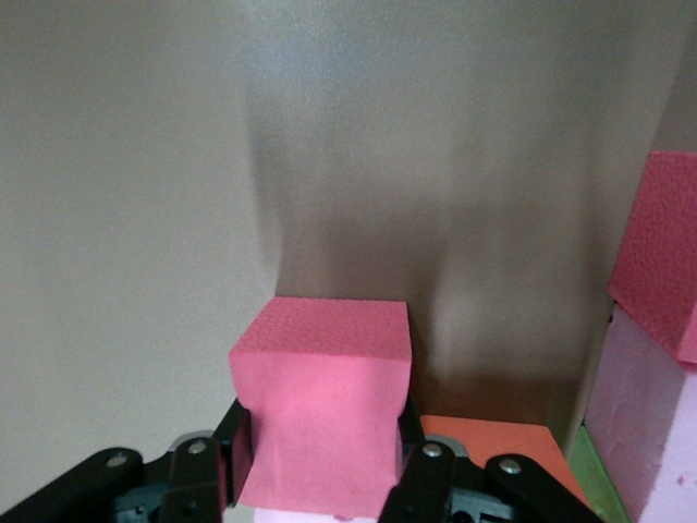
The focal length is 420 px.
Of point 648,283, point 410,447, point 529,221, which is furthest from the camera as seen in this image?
point 529,221

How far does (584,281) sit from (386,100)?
11.1 cm

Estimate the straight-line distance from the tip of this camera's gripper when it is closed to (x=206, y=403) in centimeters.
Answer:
7.8

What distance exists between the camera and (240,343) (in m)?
0.139

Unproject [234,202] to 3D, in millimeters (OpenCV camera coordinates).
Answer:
(-49, -27, 178)

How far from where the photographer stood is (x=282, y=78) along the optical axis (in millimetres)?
162

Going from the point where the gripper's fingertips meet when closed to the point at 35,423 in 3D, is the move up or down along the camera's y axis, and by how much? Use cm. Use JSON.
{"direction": "down", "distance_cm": 2.1}

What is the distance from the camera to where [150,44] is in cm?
16.1

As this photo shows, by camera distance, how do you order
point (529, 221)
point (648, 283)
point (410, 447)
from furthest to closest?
point (529, 221) > point (648, 283) > point (410, 447)

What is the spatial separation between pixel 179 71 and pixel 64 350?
146mm

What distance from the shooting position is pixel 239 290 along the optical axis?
0.190 metres

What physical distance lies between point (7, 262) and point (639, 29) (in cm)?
27.8

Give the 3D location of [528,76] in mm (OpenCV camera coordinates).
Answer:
(66, -70, 155)

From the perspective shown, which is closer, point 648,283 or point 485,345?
point 648,283

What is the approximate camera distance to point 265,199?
0.579 feet

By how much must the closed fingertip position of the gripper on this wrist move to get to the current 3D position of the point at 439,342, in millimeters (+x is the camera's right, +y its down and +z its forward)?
(50, -28, 26)

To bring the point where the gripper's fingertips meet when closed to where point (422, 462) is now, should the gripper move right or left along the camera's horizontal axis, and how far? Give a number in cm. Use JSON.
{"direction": "right", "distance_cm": 2.9}

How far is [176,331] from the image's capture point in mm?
199

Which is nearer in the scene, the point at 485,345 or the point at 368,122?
the point at 368,122

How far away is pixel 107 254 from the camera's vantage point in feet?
0.621

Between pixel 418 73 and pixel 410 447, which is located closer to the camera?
pixel 410 447

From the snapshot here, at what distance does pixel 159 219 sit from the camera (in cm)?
18.3

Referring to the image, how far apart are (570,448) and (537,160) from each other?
0.138 meters

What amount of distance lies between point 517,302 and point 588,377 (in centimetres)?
5.1

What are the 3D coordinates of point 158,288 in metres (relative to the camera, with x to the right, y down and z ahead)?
(-0.089, 0.010, 0.193)

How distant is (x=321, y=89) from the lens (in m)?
0.162

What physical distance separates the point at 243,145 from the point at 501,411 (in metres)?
0.167
